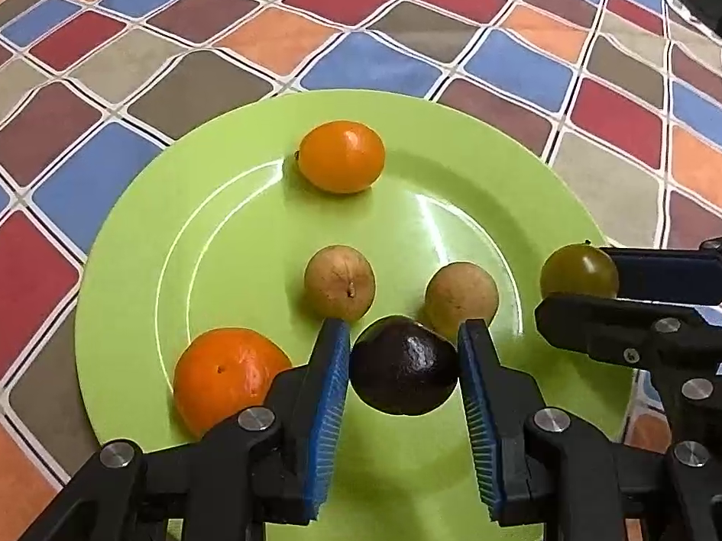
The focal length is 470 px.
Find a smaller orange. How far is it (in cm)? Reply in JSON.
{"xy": [342, 158], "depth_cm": 19.5}
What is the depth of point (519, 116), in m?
0.273
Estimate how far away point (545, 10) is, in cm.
38.0
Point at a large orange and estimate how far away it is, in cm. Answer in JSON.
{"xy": [228, 368], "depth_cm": 12.6}
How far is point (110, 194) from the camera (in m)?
0.199
